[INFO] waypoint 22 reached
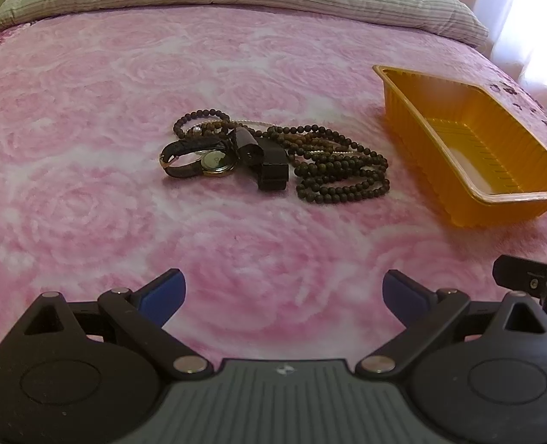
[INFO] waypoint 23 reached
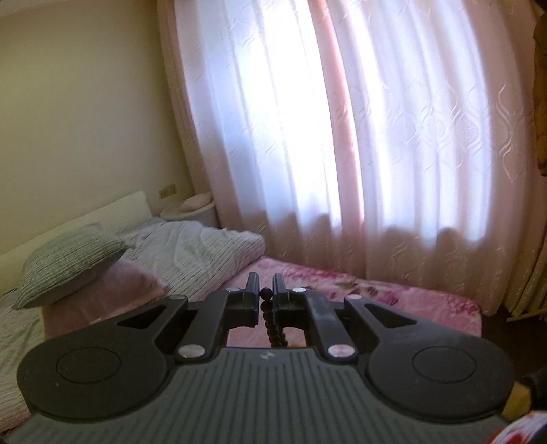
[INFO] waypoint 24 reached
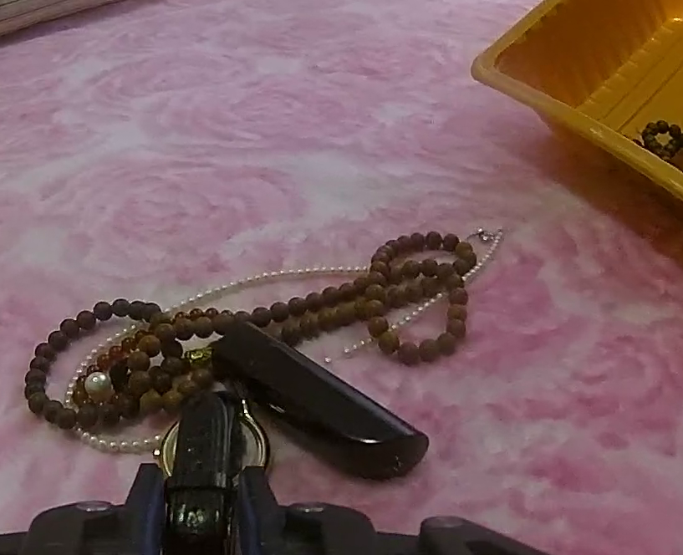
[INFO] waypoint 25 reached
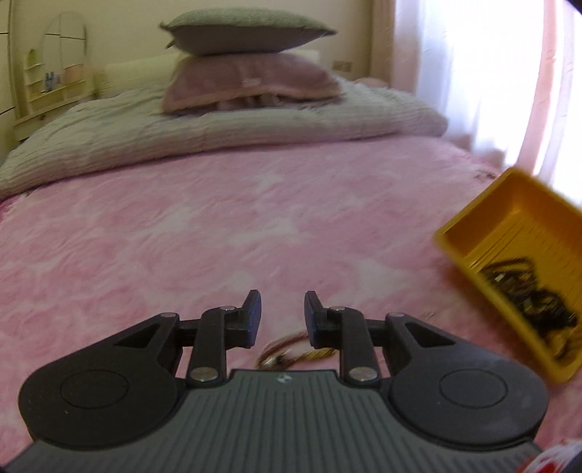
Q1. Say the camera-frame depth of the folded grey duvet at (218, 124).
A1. Roughly 57.5 centimeters from the viewpoint.

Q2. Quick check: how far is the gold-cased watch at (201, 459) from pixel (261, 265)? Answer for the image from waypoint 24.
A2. It comes to 14.3 centimeters.

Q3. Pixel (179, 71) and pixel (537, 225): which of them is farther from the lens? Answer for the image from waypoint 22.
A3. Pixel (179, 71), it's more distant.

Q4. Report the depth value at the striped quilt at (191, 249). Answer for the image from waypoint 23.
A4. Maybe 102.1 centimeters.

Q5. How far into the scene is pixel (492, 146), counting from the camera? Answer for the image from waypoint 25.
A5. Somewhere near 105.5 centimeters.

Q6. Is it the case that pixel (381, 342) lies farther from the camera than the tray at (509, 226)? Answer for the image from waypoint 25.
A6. No.

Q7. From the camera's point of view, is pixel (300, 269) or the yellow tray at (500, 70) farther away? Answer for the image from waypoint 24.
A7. The yellow tray at (500, 70) is the more distant one.

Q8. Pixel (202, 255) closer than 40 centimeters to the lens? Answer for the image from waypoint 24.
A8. Yes.

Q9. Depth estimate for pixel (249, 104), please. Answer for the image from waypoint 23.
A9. Maybe 149.5 centimeters.

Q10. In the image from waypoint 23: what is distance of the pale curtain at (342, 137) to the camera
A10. Its depth is about 115.1 centimeters.

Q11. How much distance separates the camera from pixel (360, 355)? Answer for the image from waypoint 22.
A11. 18.8 centimeters or so.

